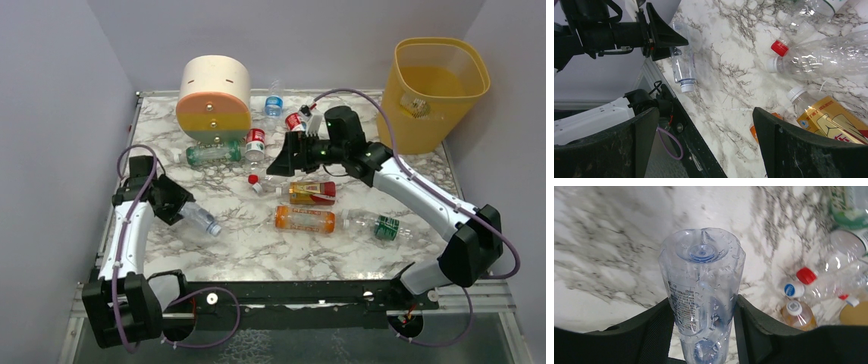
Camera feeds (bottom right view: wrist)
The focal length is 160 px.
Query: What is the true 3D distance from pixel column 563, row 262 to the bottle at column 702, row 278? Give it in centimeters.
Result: Roughly 15.4 cm.
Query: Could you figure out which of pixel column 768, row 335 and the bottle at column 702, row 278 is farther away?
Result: The bottle at column 702, row 278.
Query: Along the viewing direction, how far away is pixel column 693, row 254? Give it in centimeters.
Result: Roughly 10.8 cm.
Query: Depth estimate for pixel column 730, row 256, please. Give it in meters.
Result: Roughly 0.111 m.
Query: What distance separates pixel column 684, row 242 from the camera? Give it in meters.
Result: Roughly 0.116 m.
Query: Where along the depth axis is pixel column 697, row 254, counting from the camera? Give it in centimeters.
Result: Roughly 10.8 cm.
